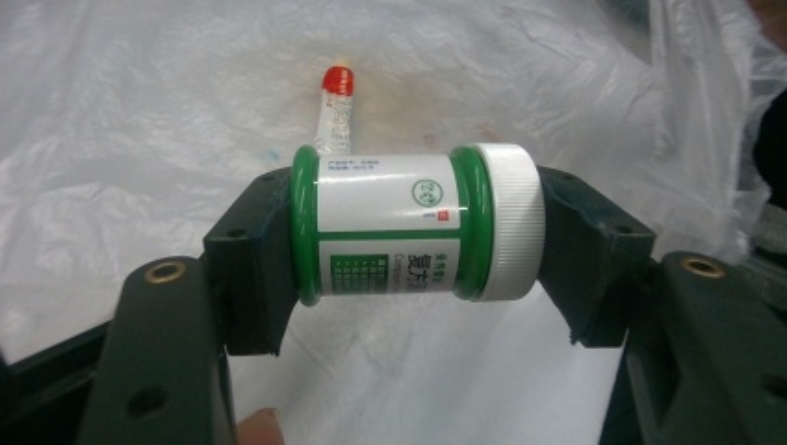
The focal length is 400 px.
Does the green white-capped pill bottle measure less than 60 mm from side to side?
A. Yes
B. No

A.

depth of the green white-capped pill bottle
A. 53 mm
B. 80 mm
C. 34 mm

B.

What's the span of the green white-capped pill bottle along its longest direction?
A. 74 mm
B. 35 mm
C. 25 mm
D. 51 mm

D.

